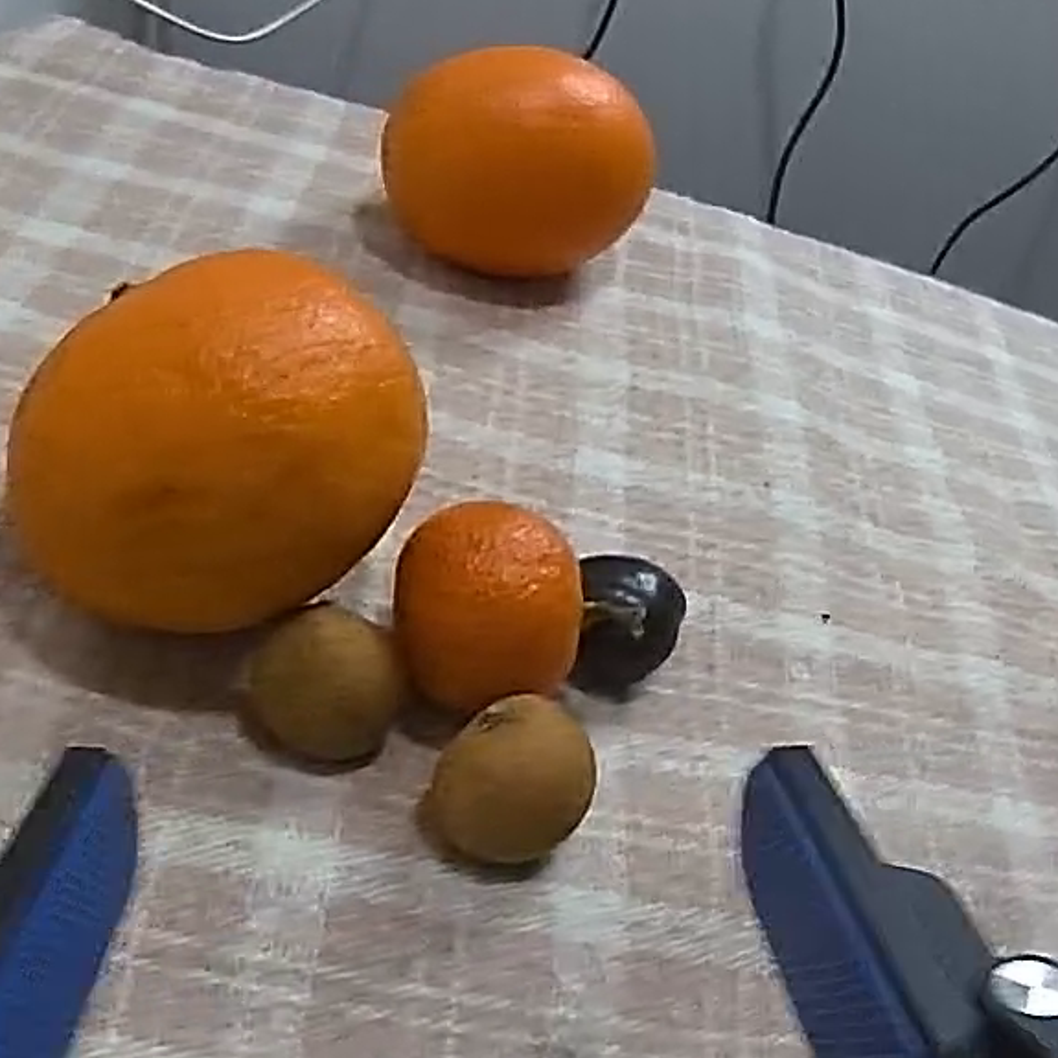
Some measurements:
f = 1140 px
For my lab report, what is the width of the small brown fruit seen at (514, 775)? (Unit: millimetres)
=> 30 millimetres
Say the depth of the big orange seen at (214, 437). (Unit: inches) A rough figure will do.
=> 6 inches
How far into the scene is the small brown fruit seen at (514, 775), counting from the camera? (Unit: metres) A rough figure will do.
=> 0.17 metres
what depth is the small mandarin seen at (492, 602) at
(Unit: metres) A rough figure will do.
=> 0.18 metres
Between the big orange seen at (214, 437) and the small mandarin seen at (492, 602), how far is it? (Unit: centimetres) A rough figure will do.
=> 5 centimetres
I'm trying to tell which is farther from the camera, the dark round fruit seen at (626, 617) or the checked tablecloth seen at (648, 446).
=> the checked tablecloth
